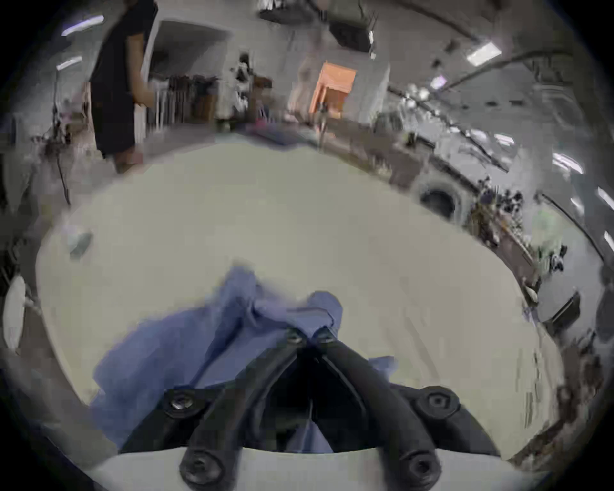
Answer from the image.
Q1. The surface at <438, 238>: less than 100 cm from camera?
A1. Yep.

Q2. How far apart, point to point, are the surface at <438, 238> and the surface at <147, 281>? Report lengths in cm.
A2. 98.3 cm.

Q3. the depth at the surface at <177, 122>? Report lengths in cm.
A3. 293.5 cm.

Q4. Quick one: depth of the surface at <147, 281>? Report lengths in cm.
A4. 19.8 cm.

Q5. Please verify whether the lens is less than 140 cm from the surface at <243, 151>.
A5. Yep.

